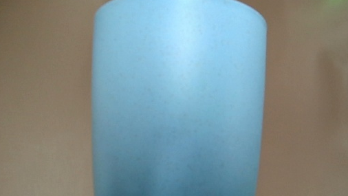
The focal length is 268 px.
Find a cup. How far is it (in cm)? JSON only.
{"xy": [179, 123], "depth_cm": 8.2}
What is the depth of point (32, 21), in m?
0.47
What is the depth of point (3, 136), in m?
0.40
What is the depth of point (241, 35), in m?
0.09
